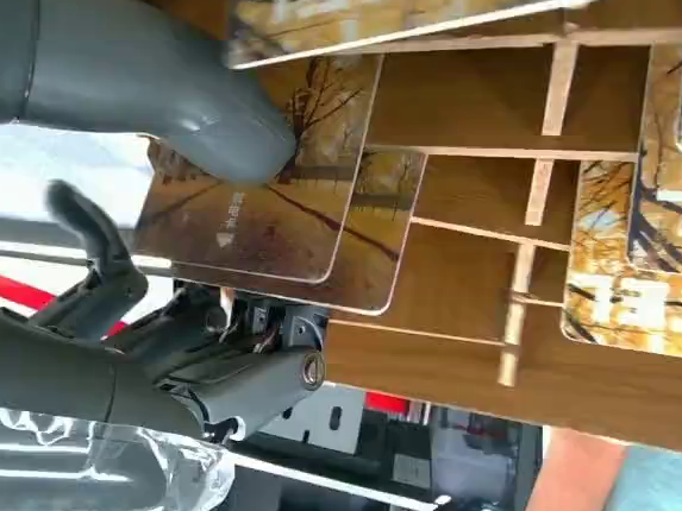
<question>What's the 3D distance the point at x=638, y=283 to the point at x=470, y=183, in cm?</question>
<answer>4.3 centimeters.</answer>
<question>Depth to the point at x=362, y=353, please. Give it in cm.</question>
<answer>19.7 centimeters.</answer>
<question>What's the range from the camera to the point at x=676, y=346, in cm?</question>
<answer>10.4 centimeters.</answer>
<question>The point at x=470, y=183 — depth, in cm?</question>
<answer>13.2 centimeters.</answer>
